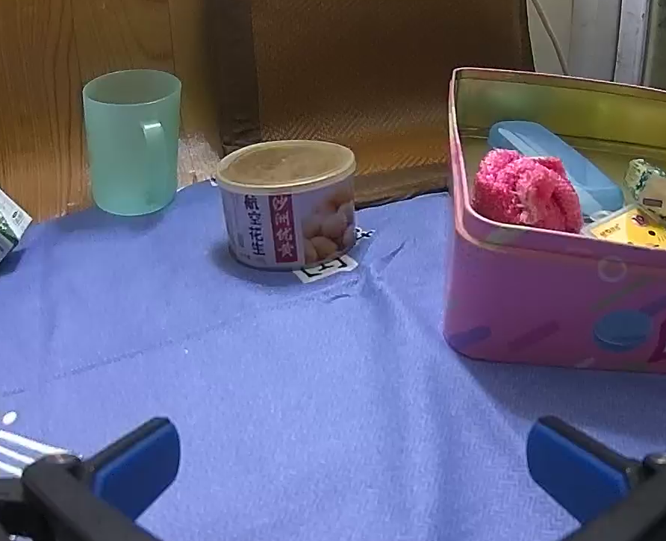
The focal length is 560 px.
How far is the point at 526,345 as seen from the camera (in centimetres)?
23.6

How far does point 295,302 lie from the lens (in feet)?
0.955

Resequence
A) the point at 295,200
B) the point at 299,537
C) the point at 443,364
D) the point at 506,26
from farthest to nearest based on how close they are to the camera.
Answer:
the point at 506,26 > the point at 295,200 > the point at 443,364 > the point at 299,537

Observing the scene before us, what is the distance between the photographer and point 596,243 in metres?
0.202

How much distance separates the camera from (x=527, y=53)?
59.1cm

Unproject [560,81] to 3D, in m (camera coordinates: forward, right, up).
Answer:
(0.445, 0.200, 0.170)

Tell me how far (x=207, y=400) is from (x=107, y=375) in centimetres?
5.7

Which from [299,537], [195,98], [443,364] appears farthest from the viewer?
[195,98]

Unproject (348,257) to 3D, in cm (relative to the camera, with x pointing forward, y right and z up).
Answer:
(33.2, 0.9, 0.8)

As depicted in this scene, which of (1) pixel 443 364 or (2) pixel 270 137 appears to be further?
(2) pixel 270 137

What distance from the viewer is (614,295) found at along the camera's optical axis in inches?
8.35

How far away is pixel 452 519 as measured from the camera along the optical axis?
0.575ft

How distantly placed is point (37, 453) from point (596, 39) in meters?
0.727

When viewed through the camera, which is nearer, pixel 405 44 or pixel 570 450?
pixel 570 450

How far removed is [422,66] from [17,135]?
397mm

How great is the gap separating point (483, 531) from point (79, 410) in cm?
17.9

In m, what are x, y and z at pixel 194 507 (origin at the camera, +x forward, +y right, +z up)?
(0.185, -0.051, -0.085)

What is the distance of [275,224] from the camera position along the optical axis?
30.9 centimetres

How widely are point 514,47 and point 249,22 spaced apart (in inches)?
11.96

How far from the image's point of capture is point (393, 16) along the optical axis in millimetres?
498

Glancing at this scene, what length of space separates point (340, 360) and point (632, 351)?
0.135 m

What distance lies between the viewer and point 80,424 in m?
0.221

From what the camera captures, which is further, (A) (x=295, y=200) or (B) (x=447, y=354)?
(A) (x=295, y=200)
